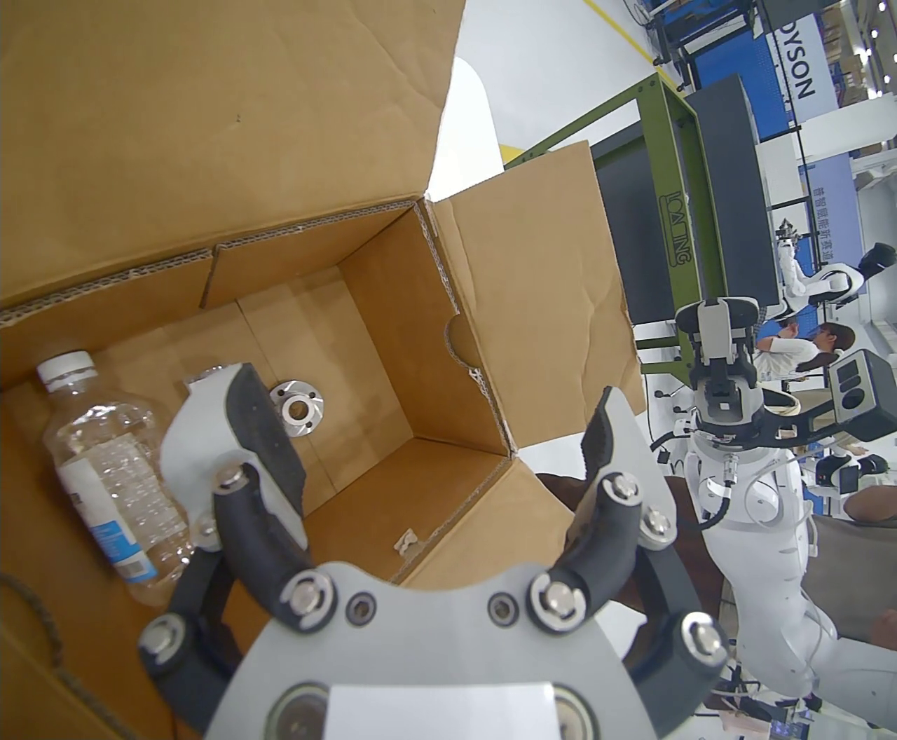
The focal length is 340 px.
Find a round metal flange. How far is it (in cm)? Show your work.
Position in the image: (297, 401)
Endpoints: (289, 381), (312, 431)
Span in pixels = √((312 − 289)² + (431 − 381)²) = 55 px
Real span ≈ 5.2 cm
Distance = focal length × real span ÷ span in pixels = 340 × 5.2 ÷ 55 = 32.1 cm
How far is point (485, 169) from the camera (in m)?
0.552
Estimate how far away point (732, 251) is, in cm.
98.6
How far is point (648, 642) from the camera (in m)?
0.065
